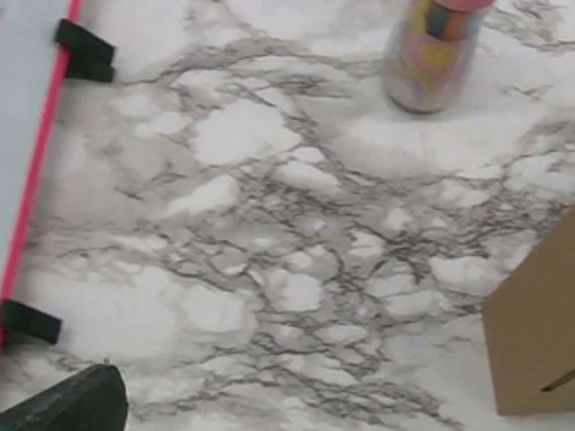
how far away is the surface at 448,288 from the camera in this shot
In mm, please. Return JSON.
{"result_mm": 404}
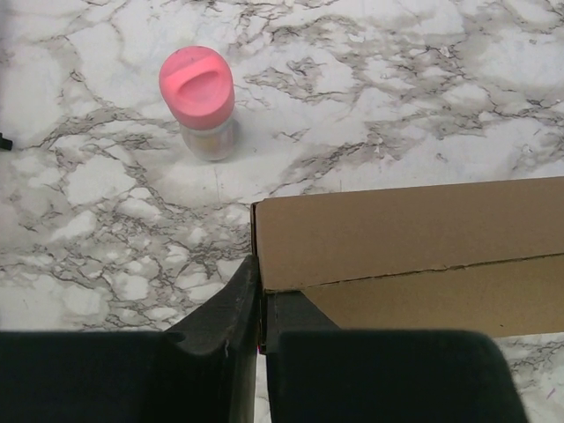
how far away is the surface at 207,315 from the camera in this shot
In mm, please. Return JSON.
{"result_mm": 88}
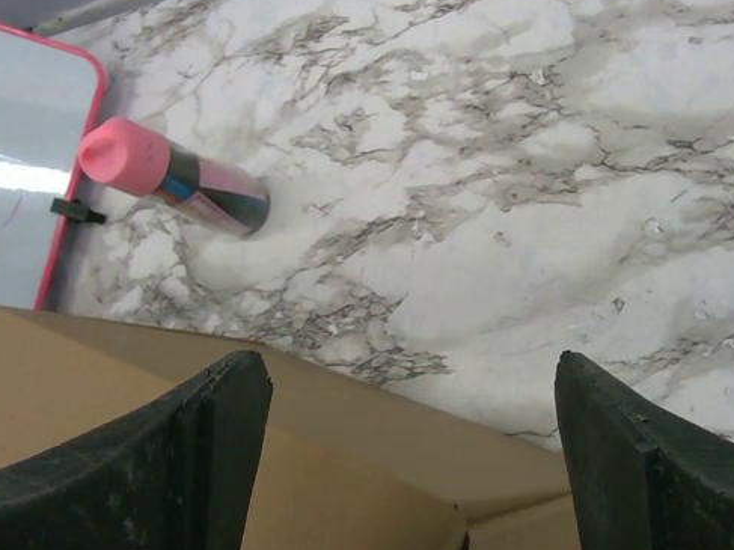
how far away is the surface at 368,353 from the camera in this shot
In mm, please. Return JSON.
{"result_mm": 415}
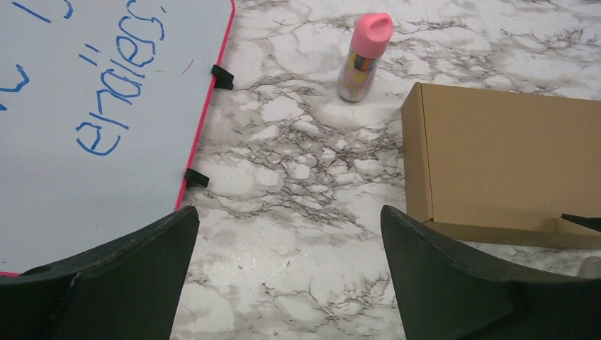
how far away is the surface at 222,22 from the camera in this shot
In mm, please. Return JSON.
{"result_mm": 439}
